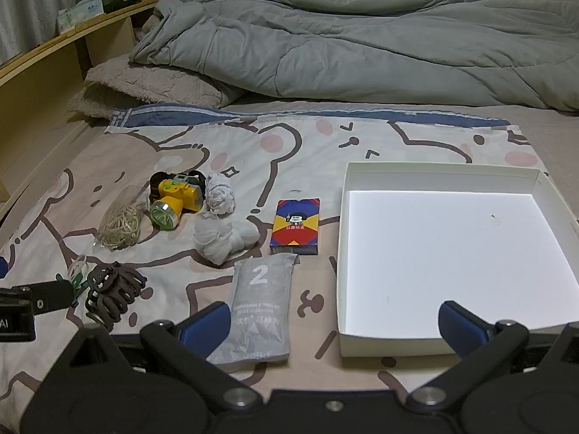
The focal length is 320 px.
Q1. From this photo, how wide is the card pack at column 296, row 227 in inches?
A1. 2.3 inches

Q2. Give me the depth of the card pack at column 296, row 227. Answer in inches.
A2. 16.3 inches

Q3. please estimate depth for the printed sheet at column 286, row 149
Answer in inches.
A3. 22.0 inches

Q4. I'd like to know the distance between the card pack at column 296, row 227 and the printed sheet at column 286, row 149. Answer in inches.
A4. 8.0 inches

